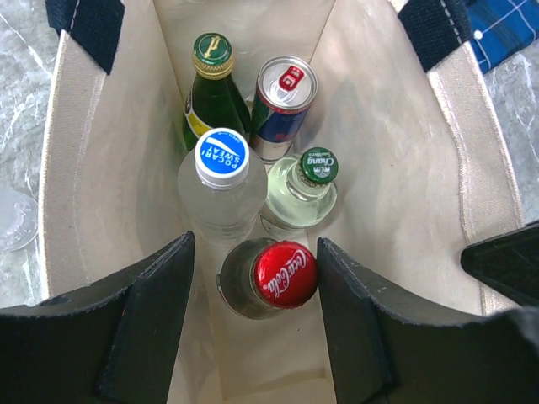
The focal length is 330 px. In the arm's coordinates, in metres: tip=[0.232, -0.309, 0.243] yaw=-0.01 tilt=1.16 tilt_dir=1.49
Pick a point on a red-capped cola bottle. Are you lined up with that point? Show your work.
Red-capped cola bottle: pixel (268, 277)
Where the gripper would land, going straight down: (231, 274)
Gap right in the picture ≈ 0.003 m
Gap up in the picture ≈ -0.016 m
Picture right, in the arm's axes = (cos(yaw), sin(yaw)) = (cos(-0.01), sin(-0.01)) = (1.000, -0.010)
Picture up, in the arm's axes = (-sin(yaw), cos(yaw)) = (0.010, 1.000)
Move = gap right * picture right + gap up * picture up = 0.003 * (1.000, -0.010) + (-0.016) * (0.010, 1.000) = (0.003, -0.016) m
Target = tip + move = (0.232, -0.309) + (0.003, -0.016) = (0.235, -0.325) m
Distance to move = sqrt(0.003^2 + (-0.016)^2) = 0.016 m
Lined up (within 0.02 m)? 0.016 < 0.02, so yes
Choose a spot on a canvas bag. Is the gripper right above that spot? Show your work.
Canvas bag: pixel (425, 183)
Where the gripper would land, going straight down: (231, 274)
Gap right in the picture ≈ 0.099 m
Gap up in the picture ≈ 0.040 m
Picture right, in the arm's axes = (cos(yaw), sin(yaw)) = (cos(-0.01), sin(-0.01)) = (1.000, -0.010)
Picture up, in the arm's axes = (-sin(yaw), cos(yaw)) = (0.010, 1.000)
Move = gap right * picture right + gap up * picture up = 0.099 * (1.000, -0.010) + 0.040 * (0.010, 1.000) = (0.099, 0.039) m
Target = tip + move = (0.232, -0.309) + (0.099, 0.039) = (0.331, -0.270) m
Distance to move = sqrt(0.099^2 + 0.039^2) = 0.106 m
Lined up (within 0.02 m)? 0.106 >= 0.02, so no
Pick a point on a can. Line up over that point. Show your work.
Can: pixel (287, 83)
Where the gripper would land, going straight down: (231, 274)
Gap right in the picture ≈ 0.034 m
Gap up in the picture ≈ 0.150 m
Picture right, in the arm's axes = (cos(yaw), sin(yaw)) = (cos(-0.01), sin(-0.01)) = (1.000, -0.010)
Picture up, in the arm's axes = (-sin(yaw), cos(yaw)) = (0.010, 1.000)
Move = gap right * picture right + gap up * picture up = 0.034 * (1.000, -0.010) + 0.150 * (0.010, 1.000) = (0.036, 0.150) m
Target = tip + move = (0.232, -0.309) + (0.036, 0.150) = (0.268, -0.159) m
Distance to move = sqrt(0.036^2 + 0.150^2) = 0.154 m
Lined up before moving (within 0.02 m)? 0.154 >= 0.02, so no
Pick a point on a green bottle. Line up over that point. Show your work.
Green bottle: pixel (216, 104)
Where the gripper would land, going straight down: (231, 274)
Gap right in the picture ≈ -0.023 m
Gap up in the picture ≈ 0.122 m
Picture right, in the arm's axes = (cos(yaw), sin(yaw)) = (cos(-0.01), sin(-0.01)) = (1.000, -0.010)
Picture up, in the arm's axes = (-sin(yaw), cos(yaw)) = (0.010, 1.000)
Move = gap right * picture right + gap up * picture up = -0.023 * (1.000, -0.010) + 0.122 * (0.010, 1.000) = (-0.022, 0.122) m
Target = tip + move = (0.232, -0.309) + (-0.022, 0.122) = (0.210, -0.187) m
Distance to move = sqrt((-0.022)^2 + 0.122^2) = 0.124 m
Lined up before moving (within 0.02 m)? 0.124 >= 0.02, so no
